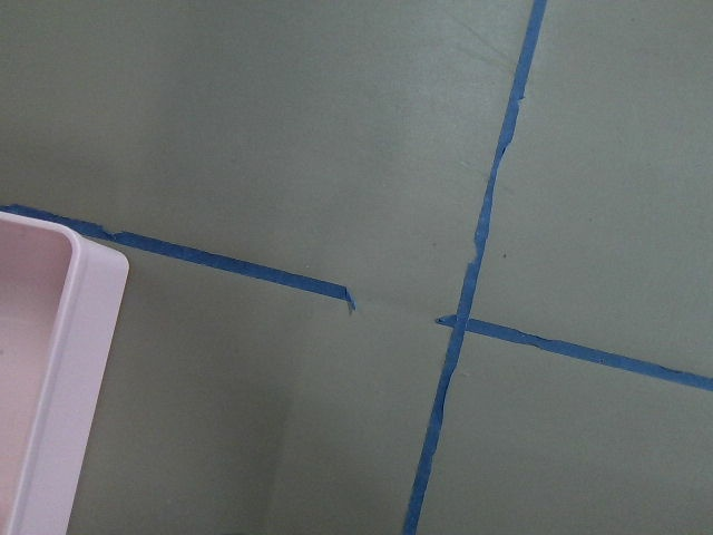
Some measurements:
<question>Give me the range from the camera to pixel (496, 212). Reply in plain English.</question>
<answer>The depth is 394mm.</answer>
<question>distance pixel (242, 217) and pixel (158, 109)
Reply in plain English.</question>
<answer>Estimated: 100mm.</answer>
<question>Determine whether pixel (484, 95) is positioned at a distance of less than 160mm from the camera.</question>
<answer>No</answer>
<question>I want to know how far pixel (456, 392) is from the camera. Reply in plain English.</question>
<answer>Looks like 387mm.</answer>
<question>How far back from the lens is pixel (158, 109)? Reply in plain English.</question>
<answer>That's 379mm.</answer>
